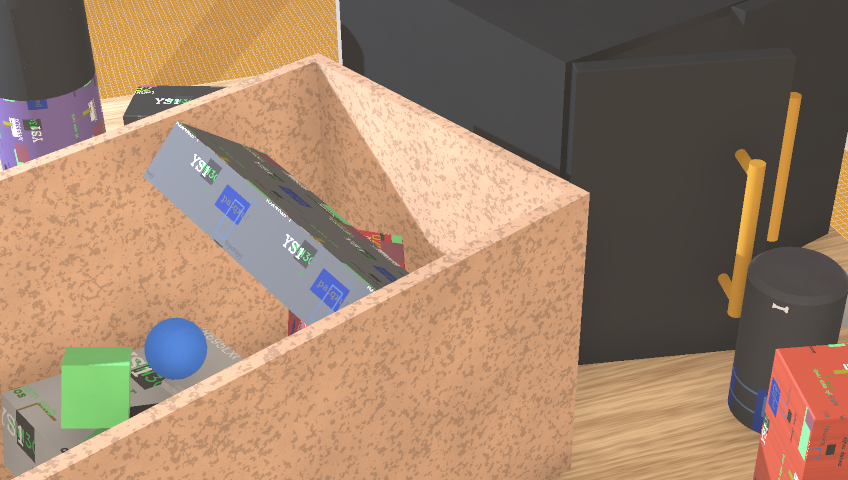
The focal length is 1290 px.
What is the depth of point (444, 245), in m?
0.875
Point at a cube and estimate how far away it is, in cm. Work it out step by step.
Position in the image: (95, 387)
Edges: (96, 347), (96, 427)
Apparent size = 427 - 347 = 80 px
Physical size ≈ 5.0 cm
Distance = focal length × physical size / apparent size = 1290 × 5.0 / 80 = 80.6 cm
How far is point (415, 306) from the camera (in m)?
0.691
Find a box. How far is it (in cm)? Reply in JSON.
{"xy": [270, 223], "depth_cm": 75.2}
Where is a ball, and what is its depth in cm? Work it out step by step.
Position in the image: (175, 348)
Edges: (145, 349), (206, 349)
Apparent size = 206 - 145 = 61 px
Physical size ≈ 3.8 cm
Distance = focal length × physical size / apparent size = 1290 × 3.8 / 61 = 80.4 cm
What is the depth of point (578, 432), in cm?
90.9
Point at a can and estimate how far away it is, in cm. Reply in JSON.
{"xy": [782, 317], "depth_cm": 84.3}
